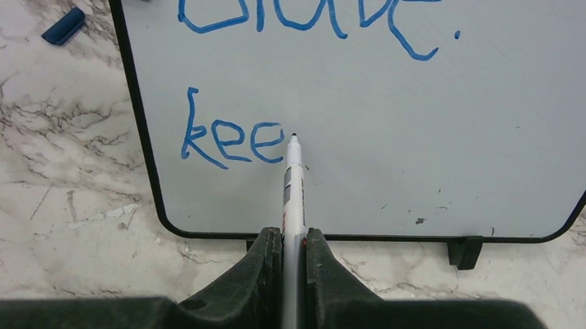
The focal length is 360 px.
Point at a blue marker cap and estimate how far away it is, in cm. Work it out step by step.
Pixel: (63, 27)
Edges: (49, 42), (83, 12)
Size in the image = sqrt((83 - 49)^2 + (42 - 12)^2) = 45 px
Physical size ≈ 4.2 cm
Distance from the camera = focal length * physical size / size in the image = 360 * 4.2 / 45 = 33.6 cm
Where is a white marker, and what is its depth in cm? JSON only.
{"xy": [293, 197], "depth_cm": 15.8}
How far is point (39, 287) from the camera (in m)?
0.250
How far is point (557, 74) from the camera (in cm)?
19.4
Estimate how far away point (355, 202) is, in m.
0.244
